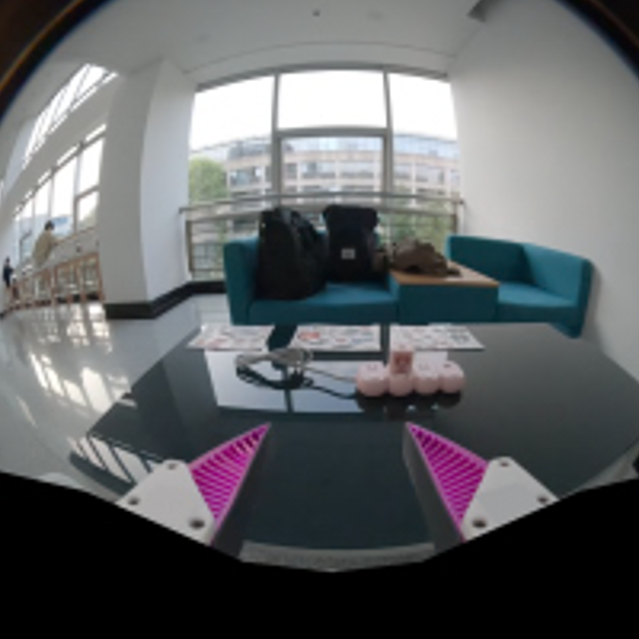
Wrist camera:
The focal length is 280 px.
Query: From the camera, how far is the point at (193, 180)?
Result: Maybe 10.0ft.
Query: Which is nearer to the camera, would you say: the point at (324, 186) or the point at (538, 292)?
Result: That's the point at (538, 292).
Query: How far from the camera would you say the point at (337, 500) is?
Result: 0.9ft, roughly.
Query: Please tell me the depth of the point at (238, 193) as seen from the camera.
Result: Approximately 10.1ft.
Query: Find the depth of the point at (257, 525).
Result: 0.8ft from the camera.
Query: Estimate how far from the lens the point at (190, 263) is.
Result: Its depth is about 10.7ft.
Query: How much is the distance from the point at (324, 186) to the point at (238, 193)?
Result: Estimated: 3.5ft.
